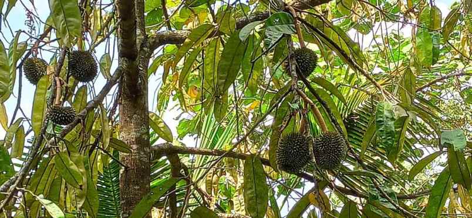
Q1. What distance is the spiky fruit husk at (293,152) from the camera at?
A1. 7.7 ft

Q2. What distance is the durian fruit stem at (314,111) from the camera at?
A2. 7.6 ft

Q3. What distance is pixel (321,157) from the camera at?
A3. 7.8 ft

